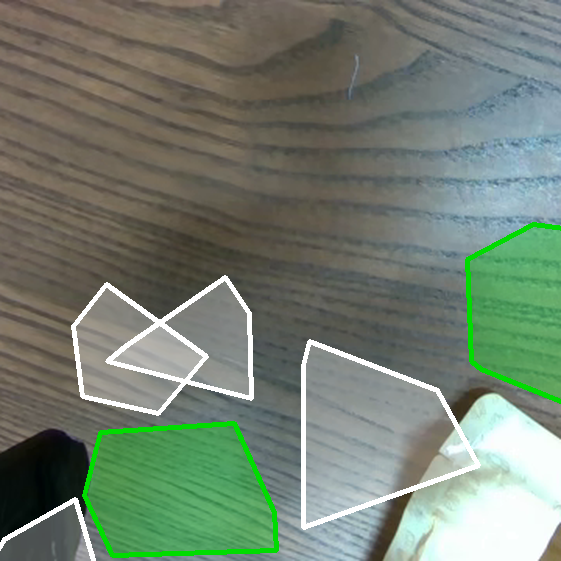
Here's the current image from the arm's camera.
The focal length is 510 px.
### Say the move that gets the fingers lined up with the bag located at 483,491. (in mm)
55 millimeters right; 64 millimeters down

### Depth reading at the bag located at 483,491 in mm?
167 millimeters

